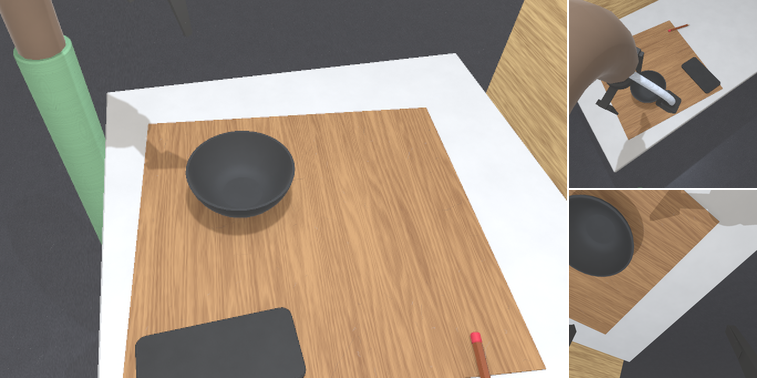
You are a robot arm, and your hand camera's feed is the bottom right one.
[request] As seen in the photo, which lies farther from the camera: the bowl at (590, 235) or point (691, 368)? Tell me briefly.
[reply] Of the two, the bowl at (590, 235) and point (691, 368), the farther is point (691, 368).
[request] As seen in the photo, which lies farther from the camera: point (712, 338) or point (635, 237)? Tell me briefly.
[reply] Of the two, point (712, 338) and point (635, 237), the farther is point (712, 338).
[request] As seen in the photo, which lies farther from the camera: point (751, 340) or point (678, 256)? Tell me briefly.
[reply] Of the two, point (751, 340) and point (678, 256), the farther is point (751, 340).
